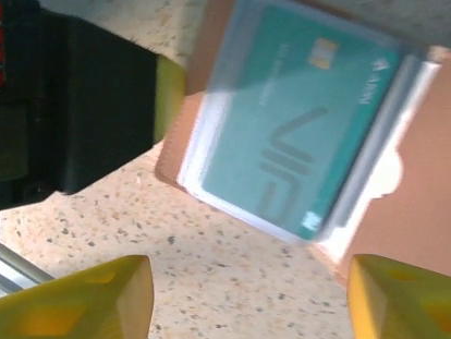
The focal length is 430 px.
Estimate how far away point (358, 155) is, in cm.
17.4
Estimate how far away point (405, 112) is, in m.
0.17
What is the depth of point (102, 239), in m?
0.23
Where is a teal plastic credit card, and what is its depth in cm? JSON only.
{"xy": [303, 75], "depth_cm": 17.2}
